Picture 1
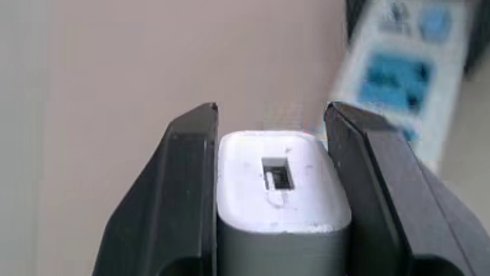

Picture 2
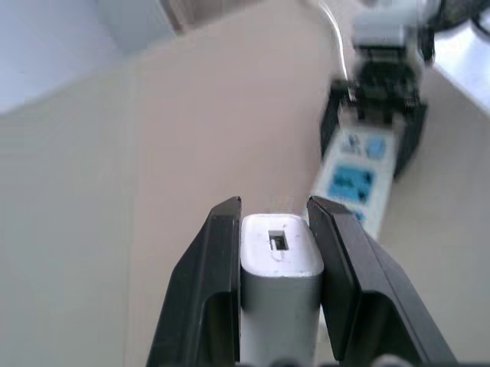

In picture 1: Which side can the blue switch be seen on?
Right.
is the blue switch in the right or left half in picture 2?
Right.
